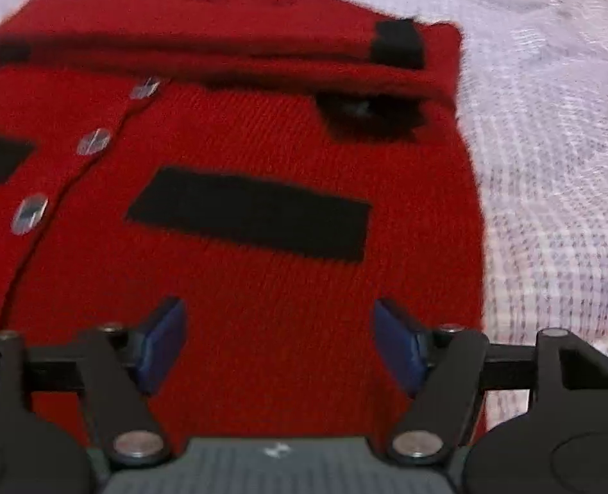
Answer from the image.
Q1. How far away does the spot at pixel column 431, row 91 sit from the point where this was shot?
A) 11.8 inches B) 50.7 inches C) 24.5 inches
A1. A

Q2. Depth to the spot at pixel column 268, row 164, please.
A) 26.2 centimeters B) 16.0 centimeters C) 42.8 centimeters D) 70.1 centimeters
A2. A

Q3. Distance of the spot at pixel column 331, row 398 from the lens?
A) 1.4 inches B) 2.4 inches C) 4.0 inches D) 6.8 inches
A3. D

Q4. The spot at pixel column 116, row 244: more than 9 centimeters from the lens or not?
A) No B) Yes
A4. B

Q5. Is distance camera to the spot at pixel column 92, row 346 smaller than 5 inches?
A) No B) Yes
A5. B

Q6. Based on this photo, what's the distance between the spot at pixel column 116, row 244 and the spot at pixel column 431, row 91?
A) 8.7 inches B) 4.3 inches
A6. A

